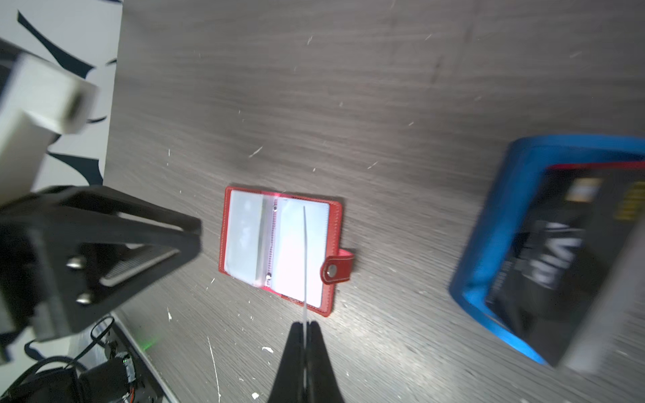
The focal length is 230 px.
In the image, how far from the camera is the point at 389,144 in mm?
192

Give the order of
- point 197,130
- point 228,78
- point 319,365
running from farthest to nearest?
point 197,130, point 228,78, point 319,365

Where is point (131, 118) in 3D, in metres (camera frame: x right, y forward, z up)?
(-0.363, 0.452, 0.157)

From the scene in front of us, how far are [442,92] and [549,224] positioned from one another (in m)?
0.107

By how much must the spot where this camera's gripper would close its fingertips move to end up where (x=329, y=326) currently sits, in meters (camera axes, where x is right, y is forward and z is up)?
(0.015, 0.126, -0.062)

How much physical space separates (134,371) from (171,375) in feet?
0.329

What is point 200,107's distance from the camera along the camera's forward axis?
329 millimetres

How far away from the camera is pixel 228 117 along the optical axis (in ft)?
0.975

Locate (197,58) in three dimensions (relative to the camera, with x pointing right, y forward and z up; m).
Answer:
(-0.172, 0.334, 0.199)

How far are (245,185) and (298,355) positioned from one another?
0.759 feet

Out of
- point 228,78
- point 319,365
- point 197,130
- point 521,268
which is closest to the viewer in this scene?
point 319,365

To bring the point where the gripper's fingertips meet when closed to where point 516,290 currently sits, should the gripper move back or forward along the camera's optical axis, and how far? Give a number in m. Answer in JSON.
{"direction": "forward", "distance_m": 0.031}

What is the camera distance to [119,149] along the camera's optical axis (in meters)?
0.486

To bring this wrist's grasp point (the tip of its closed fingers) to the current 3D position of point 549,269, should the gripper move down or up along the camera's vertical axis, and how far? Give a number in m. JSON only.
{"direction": "up", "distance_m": 0.019}

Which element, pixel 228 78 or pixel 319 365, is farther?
pixel 228 78

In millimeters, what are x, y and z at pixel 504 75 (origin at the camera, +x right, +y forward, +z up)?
(130, 154, 81)

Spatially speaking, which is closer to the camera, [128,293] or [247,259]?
[128,293]

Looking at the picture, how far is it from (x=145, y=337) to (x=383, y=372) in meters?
0.439

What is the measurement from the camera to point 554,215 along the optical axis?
0.121 meters

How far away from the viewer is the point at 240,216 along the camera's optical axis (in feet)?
0.907

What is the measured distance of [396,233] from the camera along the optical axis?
0.620 ft

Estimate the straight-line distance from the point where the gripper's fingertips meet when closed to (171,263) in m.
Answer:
0.117

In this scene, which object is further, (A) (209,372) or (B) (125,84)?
(B) (125,84)

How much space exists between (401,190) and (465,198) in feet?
0.147

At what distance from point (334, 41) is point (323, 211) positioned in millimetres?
154

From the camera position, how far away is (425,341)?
0.177 meters

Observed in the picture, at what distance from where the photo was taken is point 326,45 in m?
0.223
